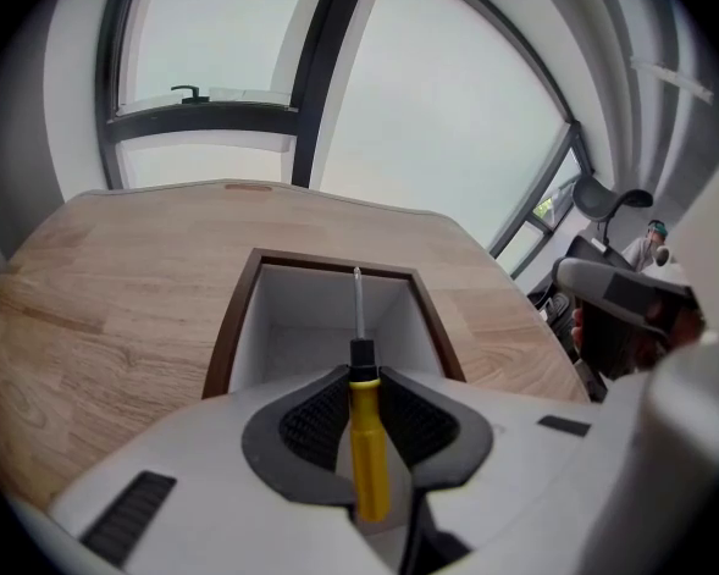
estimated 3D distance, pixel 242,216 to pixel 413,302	32.8 cm.
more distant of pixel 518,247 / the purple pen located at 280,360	Not in view.
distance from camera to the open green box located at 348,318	Can't see any open green box.
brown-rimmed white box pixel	232,318
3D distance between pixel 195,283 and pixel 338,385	21.5 cm.
